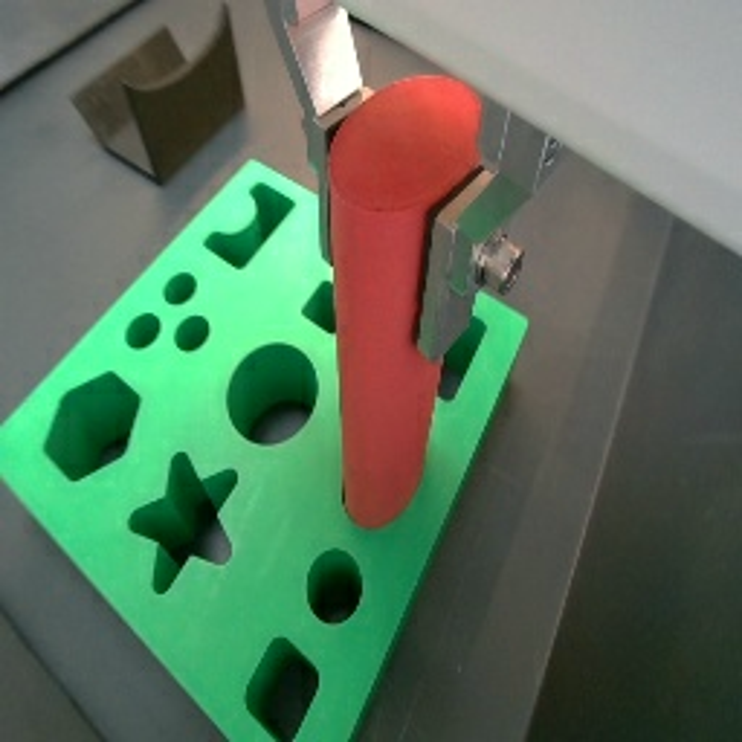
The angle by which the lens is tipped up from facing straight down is 35 deg.
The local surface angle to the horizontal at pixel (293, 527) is 0 deg.
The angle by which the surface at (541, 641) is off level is 0 deg.
